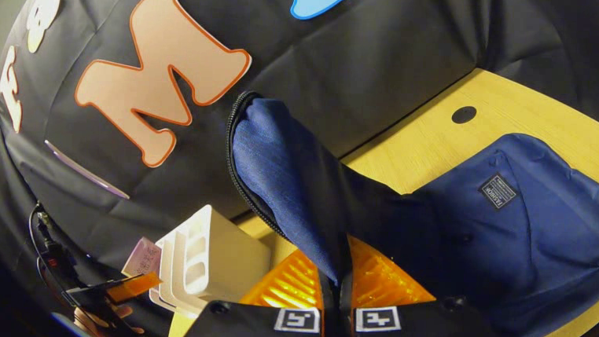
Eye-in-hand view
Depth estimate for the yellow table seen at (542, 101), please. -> 280 mm
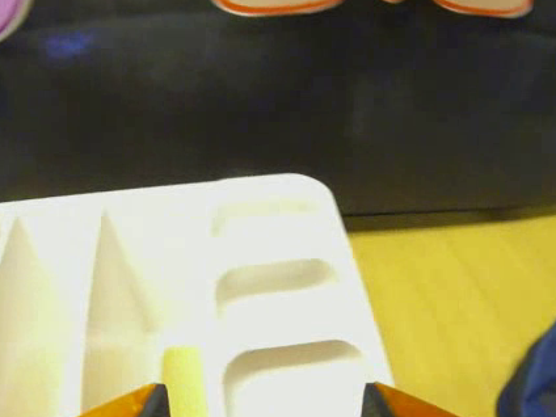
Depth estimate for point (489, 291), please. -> 471 mm
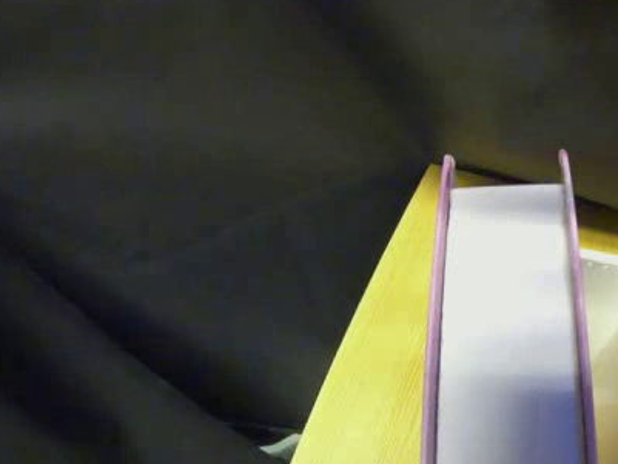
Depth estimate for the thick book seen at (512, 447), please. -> 93 mm
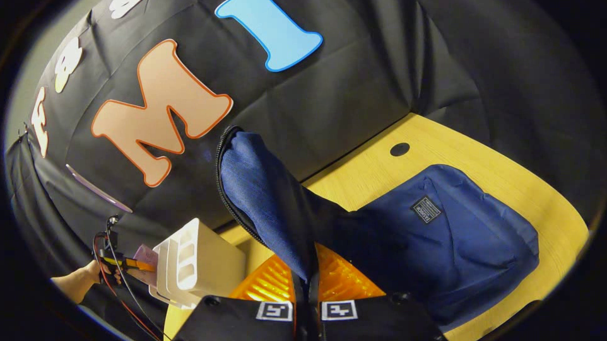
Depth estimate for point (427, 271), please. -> 195 mm
